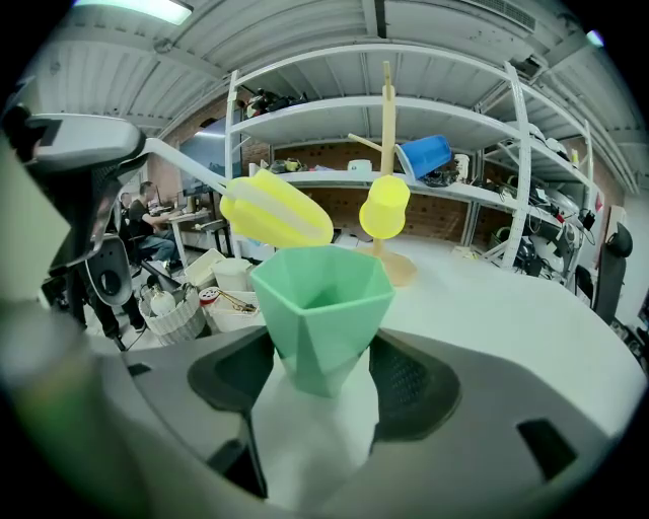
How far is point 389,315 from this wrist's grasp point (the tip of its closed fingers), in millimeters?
110

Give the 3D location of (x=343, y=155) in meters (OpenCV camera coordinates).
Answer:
(0.202, -0.944, 1.300)

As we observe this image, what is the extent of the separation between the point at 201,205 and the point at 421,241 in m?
2.942

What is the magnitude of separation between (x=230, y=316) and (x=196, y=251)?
7.924 feet

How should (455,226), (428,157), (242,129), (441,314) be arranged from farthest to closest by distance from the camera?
(455,226), (242,129), (428,157), (441,314)

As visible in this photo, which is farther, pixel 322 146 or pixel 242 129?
pixel 322 146

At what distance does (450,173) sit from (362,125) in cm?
71.0

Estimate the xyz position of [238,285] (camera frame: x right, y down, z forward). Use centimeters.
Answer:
(-64.7, 23.6, 109.8)

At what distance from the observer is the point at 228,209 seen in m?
0.105

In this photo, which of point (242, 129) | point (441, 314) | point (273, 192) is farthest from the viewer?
point (242, 129)

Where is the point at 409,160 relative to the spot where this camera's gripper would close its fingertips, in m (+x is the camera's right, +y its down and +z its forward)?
(0.144, -0.202, 0.094)

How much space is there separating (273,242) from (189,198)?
2.682 meters

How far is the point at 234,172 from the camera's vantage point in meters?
1.113

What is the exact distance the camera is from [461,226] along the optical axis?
1.159 metres

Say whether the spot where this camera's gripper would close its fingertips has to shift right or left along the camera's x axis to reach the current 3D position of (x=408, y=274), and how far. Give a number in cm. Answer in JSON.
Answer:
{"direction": "right", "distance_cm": 16.4}

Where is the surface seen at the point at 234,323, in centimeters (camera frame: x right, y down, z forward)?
(-59.2, 46.9, 91.0)

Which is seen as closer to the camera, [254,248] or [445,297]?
[445,297]

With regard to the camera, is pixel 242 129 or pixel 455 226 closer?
pixel 242 129

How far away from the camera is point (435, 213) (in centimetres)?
121.6

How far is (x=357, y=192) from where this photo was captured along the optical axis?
139.2 cm

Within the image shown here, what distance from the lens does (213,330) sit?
0.961m

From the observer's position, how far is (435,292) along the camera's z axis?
0.682 feet

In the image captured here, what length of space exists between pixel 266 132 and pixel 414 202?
4.638ft

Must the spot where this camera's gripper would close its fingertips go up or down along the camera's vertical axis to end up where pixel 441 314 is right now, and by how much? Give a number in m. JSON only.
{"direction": "down", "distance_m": 0.024}

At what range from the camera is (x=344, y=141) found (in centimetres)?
120.5

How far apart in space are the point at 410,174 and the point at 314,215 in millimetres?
211

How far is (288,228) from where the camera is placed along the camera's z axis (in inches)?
4.56
